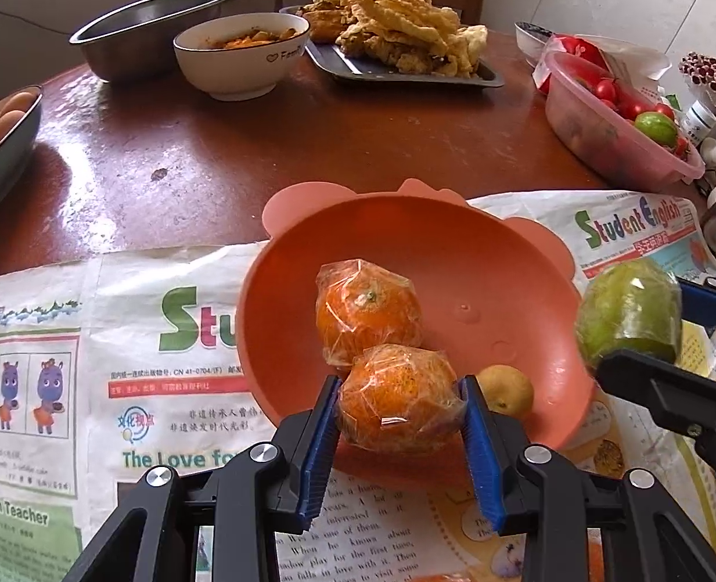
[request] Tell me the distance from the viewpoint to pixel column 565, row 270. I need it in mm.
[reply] 162 mm.
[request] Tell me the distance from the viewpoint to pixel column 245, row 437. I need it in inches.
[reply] 5.0 in.
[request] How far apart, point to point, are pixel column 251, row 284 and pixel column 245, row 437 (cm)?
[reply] 5.9 cm.
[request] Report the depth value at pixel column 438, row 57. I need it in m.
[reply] 0.305 m.
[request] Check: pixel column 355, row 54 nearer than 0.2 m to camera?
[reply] No.
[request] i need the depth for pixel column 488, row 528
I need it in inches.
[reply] 4.6 in.
